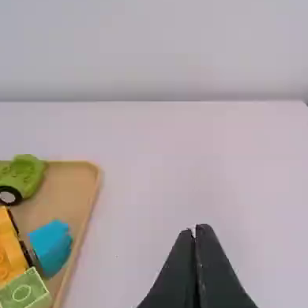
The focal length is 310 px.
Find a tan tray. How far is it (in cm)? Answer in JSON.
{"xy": [55, 185], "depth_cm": 37.3}
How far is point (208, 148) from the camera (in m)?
0.443
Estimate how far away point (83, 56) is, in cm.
54.3
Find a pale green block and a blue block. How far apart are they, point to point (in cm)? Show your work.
Pale green block: at (23, 294), depth ≈ 24.3 cm
Blue block: at (50, 246), depth ≈ 26.9 cm
Offset across the image ≈ 3.1 cm
Depth offset = 26.9 - 24.3 = 2.6 cm
Distance = √(offset across the image² + depth offset²) = √(3.1² + 2.6²) = 4.0 cm
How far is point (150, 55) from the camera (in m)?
0.546
